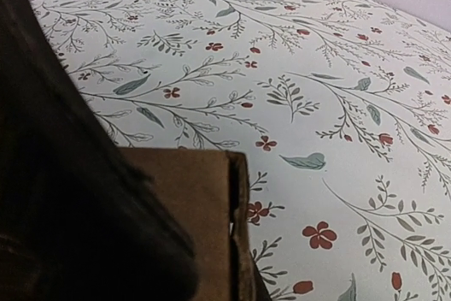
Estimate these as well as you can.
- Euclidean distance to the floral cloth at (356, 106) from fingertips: 0.165 m.
